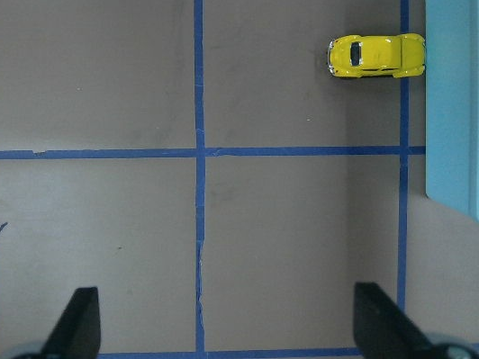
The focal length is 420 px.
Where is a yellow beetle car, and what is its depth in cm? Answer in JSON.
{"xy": [356, 57], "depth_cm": 44.6}
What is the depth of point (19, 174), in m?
0.478
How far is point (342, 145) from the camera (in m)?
0.487
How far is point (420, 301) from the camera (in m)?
0.497
